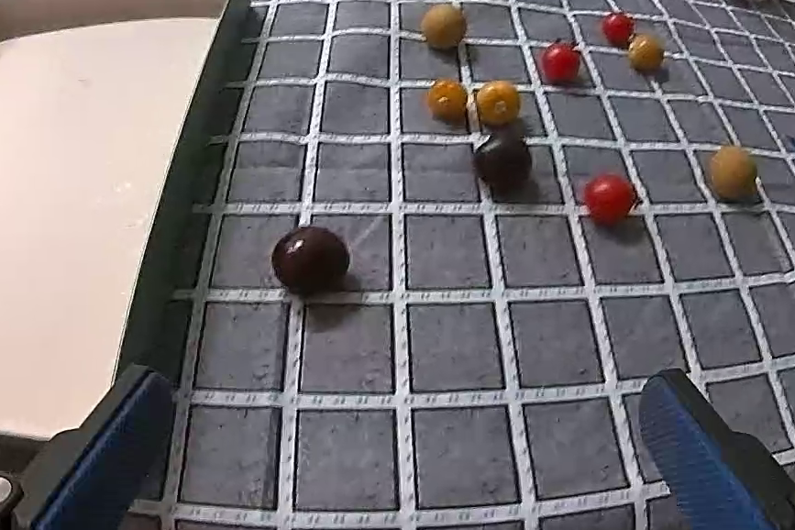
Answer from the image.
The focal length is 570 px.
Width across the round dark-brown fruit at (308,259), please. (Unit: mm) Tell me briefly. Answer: Just about 28 mm.
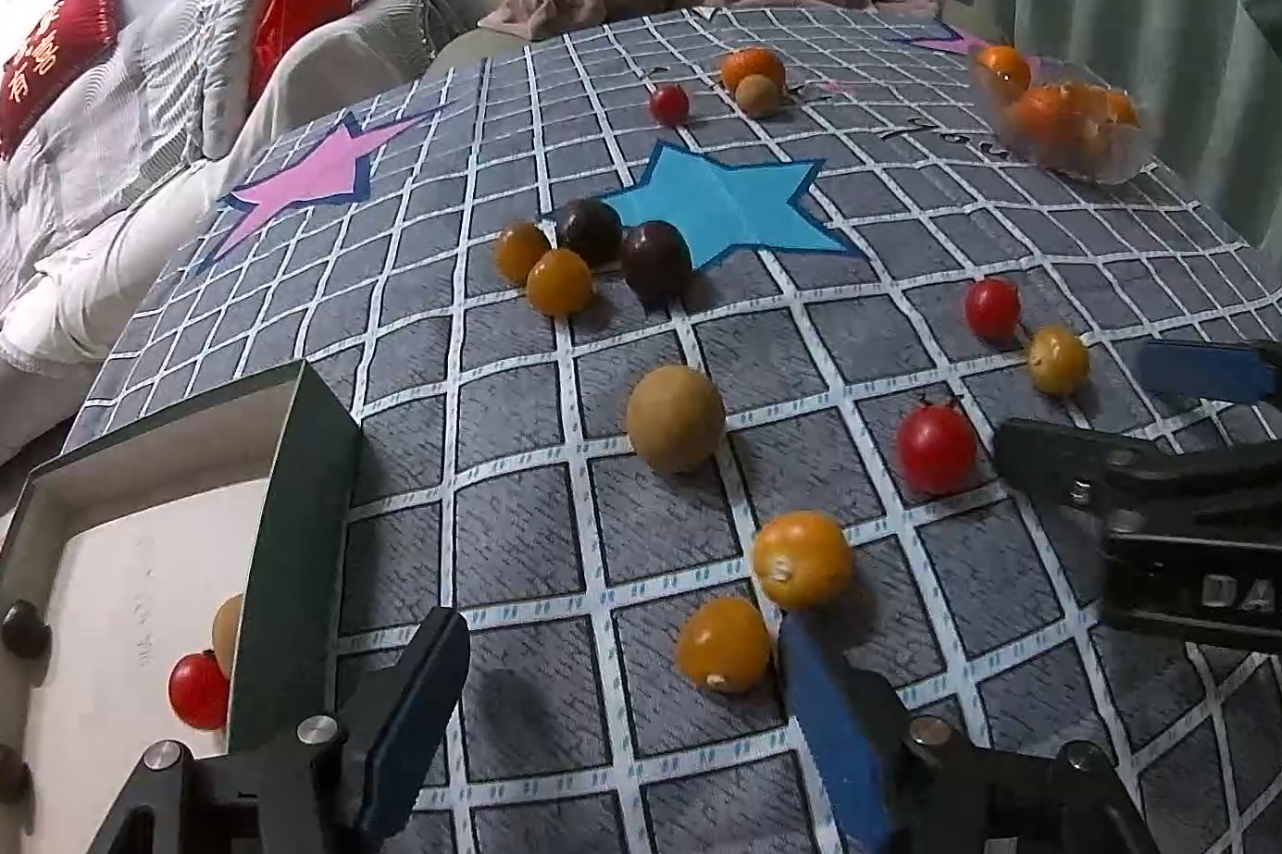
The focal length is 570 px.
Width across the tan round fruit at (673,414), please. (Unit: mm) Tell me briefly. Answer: Just about 25 mm.
